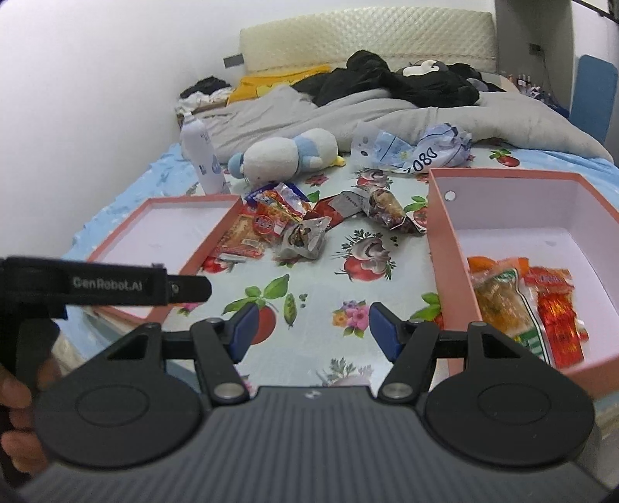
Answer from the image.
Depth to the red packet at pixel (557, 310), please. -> 25.8cm or so.
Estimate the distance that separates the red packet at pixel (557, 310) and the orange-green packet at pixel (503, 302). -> My estimate is 9.9cm.
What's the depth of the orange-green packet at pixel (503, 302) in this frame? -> Approximately 26.6cm.
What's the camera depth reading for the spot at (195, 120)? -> Around 54.2cm.
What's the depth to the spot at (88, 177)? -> Estimated at 114.2cm.
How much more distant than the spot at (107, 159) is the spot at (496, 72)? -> The spot at (496, 72) sits 22.0cm further back.
